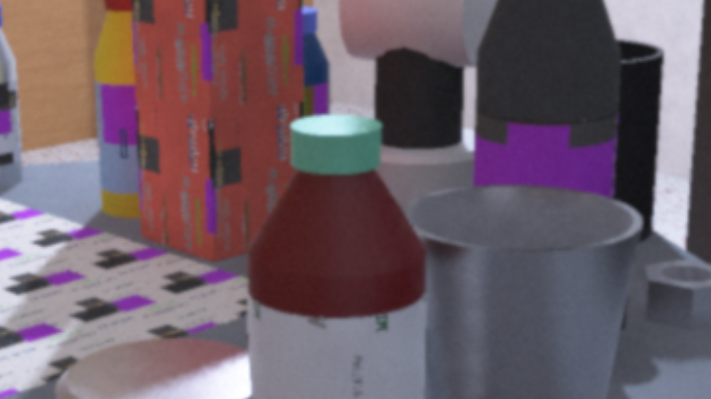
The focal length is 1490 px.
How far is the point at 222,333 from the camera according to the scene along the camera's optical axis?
704mm

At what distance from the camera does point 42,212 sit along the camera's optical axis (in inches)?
35.61

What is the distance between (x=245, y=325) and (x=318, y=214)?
241 mm

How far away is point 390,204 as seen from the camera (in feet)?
1.625

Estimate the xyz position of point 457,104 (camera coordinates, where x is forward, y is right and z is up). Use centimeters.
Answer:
(91.4, 6.1, 5.8)

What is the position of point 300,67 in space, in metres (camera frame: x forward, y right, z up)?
(0.826, -0.030, 0.073)

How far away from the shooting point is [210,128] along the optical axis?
78.8cm

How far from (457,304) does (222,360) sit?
0.105 m

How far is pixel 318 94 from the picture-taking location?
37.29 inches

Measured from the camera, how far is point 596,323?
1.735 feet

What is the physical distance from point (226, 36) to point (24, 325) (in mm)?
188

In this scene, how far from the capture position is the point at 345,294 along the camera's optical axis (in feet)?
1.572

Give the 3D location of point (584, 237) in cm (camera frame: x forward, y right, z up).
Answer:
(58.0, 8.8, -1.5)

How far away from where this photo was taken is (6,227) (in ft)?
2.859

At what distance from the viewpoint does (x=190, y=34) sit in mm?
784
